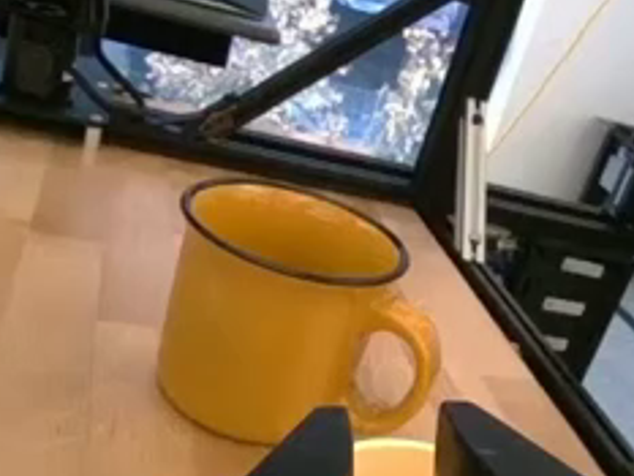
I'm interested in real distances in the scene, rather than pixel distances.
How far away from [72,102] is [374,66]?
0.27 metres

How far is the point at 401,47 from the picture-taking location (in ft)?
2.65

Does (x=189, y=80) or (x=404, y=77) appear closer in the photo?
(x=404, y=77)

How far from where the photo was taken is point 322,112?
2.735ft

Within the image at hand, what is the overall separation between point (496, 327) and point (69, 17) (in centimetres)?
41.3

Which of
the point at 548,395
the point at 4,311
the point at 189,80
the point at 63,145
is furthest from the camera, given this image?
the point at 189,80

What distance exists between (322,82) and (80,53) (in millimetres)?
217

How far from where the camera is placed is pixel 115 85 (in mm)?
797

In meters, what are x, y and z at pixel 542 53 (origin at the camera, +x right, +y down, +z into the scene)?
(0.775, -0.632, 3.079)

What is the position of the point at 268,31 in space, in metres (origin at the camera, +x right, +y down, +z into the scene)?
(-0.059, -0.246, 1.075)

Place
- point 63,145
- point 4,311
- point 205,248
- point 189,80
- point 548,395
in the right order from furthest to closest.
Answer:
1. point 189,80
2. point 63,145
3. point 548,395
4. point 4,311
5. point 205,248

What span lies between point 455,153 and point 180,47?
422 millimetres

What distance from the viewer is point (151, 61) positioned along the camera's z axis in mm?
1089

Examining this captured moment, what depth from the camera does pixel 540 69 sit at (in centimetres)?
307.7

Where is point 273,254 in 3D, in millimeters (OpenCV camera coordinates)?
(-23, 9, 459)

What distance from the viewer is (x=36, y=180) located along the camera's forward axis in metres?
0.65

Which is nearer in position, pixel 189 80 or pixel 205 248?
pixel 205 248

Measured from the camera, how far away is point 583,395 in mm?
557

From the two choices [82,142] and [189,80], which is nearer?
[82,142]

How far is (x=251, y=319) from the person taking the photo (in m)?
0.39

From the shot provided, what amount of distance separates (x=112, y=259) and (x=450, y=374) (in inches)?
8.91

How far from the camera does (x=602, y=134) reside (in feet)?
10.58

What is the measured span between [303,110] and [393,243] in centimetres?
41.4
